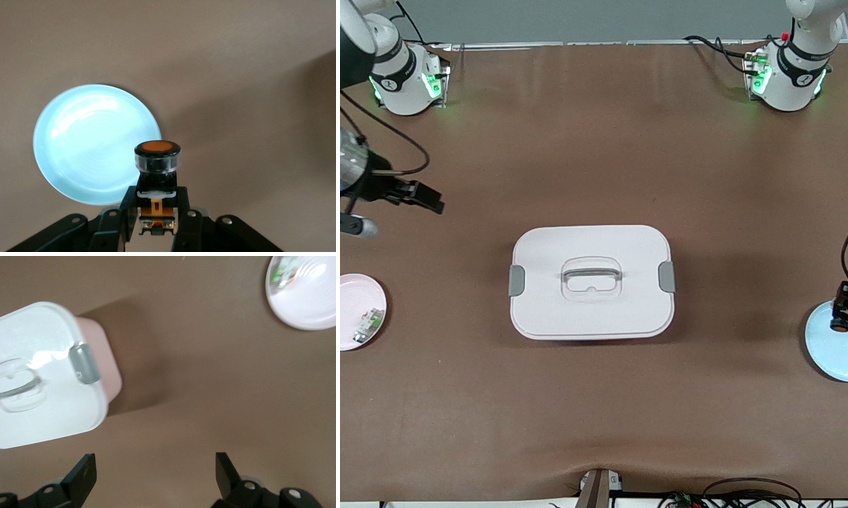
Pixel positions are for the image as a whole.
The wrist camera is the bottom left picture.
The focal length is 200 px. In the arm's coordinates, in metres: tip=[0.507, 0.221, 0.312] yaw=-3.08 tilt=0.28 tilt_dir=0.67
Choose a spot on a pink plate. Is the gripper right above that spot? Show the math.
Pink plate: pixel (310, 298)
Going straight down, the gripper lands at: (194, 371)
Error right in the picture ≈ 0.213 m
Error up in the picture ≈ 0.149 m
Picture right, in the arm's axes = (cos(yaw), sin(yaw)) = (cos(-3.08), sin(-3.08)) = (-0.998, -0.062)
Picture up, in the arm's axes = (-sin(yaw), cos(yaw)) = (0.062, -0.998)
Move = error right × picture right + error up × picture up = 0.213 × (-0.998, -0.062) + 0.149 × (0.062, -0.998) = (-0.203, -0.162) m
New position = tip + move = (0.507, 0.221) + (-0.203, -0.162) = (0.304, 0.059) m
Length of the move = √((-0.203)² + (-0.162)²) = 0.260 m
Lined up (within 0.02 m)? 0.260 ≥ 0.02, so no
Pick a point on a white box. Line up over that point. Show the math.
White box: pixel (42, 387)
Going straight down, the gripper lands at: (194, 371)
Error right in the picture ≈ -0.259 m
Error up in the picture ≈ -0.002 m
Picture right, in the arm's axes = (cos(yaw), sin(yaw)) = (cos(-3.08), sin(-3.08)) = (-0.998, -0.062)
Picture up, in the arm's axes = (-sin(yaw), cos(yaw)) = (0.062, -0.998)
Move = error right × picture right + error up × picture up = -0.259 × (-0.998, -0.062) + (-0.002) × (0.062, -0.998) = (0.258, 0.018) m
New position = tip + move = (0.507, 0.221) + (0.258, 0.018) = (0.765, 0.239) m
Length of the move = √(0.258² + 0.018²) = 0.259 m
Lined up to begin with (within 0.02 m)? 0.259 ≥ 0.02, so no
